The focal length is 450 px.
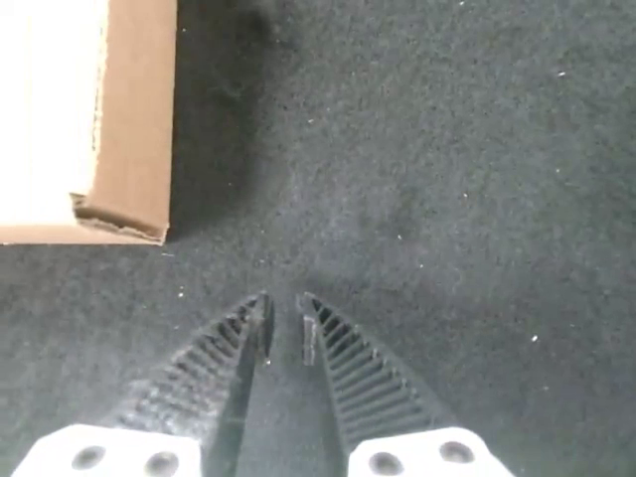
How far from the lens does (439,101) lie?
0.158m

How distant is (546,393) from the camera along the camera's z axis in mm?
150

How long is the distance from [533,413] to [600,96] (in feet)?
0.361

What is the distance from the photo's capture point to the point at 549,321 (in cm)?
15.2

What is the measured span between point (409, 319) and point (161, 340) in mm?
87

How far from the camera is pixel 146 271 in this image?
16.1 cm

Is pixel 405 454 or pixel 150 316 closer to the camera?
pixel 405 454

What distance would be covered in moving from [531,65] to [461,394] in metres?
0.115

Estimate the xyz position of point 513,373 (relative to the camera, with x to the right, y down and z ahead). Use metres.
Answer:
(0.067, 0.046, 0.151)

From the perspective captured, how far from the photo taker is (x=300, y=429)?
154 mm

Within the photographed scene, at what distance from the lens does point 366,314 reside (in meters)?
0.155

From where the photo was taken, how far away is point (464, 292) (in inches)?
6.05

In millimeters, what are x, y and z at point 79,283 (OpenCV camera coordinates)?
(-84, 18, 162)

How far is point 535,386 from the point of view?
0.151 m

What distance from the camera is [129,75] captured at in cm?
13.0

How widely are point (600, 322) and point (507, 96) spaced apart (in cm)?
8.2

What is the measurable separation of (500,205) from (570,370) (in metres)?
0.059

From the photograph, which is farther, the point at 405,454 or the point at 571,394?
the point at 571,394

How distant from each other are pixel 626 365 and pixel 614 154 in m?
0.071

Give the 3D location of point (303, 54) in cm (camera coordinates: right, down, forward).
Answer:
(-0.3, -6.5, 16.3)
